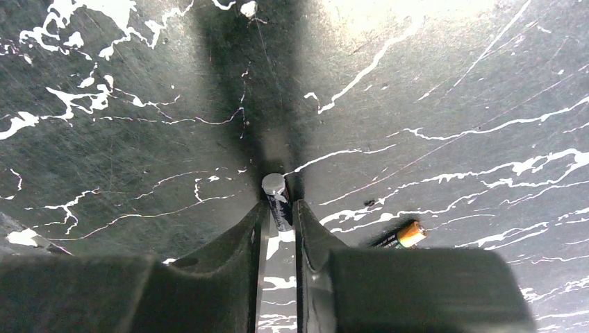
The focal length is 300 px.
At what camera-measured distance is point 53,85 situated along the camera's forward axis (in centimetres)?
10.0

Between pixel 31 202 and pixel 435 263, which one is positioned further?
pixel 31 202

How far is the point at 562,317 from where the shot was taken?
30.5 cm

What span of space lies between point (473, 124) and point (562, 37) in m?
0.04

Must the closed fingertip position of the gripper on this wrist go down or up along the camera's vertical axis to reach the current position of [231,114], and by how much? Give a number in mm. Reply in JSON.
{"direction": "up", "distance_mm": 38}

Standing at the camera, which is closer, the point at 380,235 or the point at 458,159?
the point at 458,159

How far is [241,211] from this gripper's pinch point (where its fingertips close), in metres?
0.02

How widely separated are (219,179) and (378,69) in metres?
0.08

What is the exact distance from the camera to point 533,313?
30 mm

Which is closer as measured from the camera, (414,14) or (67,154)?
(414,14)

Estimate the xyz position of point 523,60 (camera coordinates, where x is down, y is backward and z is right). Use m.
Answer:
(-0.038, -0.105, 0.080)

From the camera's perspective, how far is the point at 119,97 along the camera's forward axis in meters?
0.10

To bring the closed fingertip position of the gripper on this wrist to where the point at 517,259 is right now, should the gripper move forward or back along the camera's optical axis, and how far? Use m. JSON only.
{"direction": "forward", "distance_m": 0.061}

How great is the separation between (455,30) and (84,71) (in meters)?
0.12

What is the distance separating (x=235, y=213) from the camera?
15.4cm

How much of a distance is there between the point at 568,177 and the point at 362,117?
11.9 centimetres

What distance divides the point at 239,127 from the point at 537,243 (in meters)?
0.21

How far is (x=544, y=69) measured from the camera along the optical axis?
0.11 m

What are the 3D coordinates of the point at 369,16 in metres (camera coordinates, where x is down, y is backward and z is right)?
(-0.047, -0.091, 0.023)

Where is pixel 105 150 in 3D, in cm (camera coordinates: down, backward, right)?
(-0.8, -12.1, -7.7)

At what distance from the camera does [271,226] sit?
0.16 m

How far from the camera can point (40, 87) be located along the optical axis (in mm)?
100

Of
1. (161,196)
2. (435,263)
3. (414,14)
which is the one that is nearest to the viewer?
(435,263)

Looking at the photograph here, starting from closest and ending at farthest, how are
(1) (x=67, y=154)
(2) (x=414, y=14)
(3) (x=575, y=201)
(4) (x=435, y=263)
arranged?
(4) (x=435, y=263) < (2) (x=414, y=14) < (1) (x=67, y=154) < (3) (x=575, y=201)

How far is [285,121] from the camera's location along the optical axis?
117 millimetres

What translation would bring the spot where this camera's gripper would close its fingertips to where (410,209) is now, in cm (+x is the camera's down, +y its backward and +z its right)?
(0.4, -1.2, 7.0)
